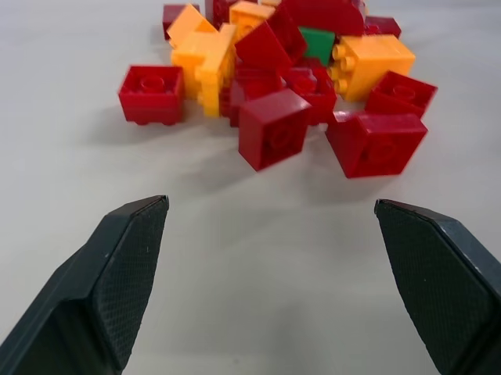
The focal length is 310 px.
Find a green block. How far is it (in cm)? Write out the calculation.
Position in the image: (318, 41)
Endpoints: (312, 56), (317, 30)
Span in pixels = √((317 - 312)² + (56 - 30)²) = 26 px
Real span ≈ 1.6 cm
Distance = focal length · real span / span in pixels = 310 · 1.6 / 26 = 19.1 cm
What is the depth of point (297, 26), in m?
0.19
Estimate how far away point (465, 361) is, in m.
0.06
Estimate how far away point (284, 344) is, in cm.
10.8
